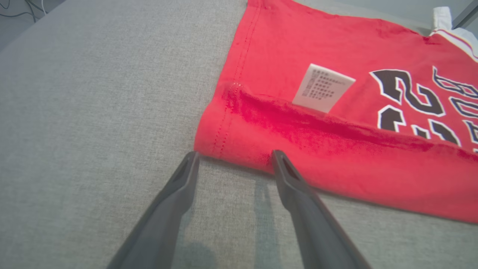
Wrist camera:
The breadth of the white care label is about 2.7cm.
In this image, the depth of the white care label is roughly 11.1cm.
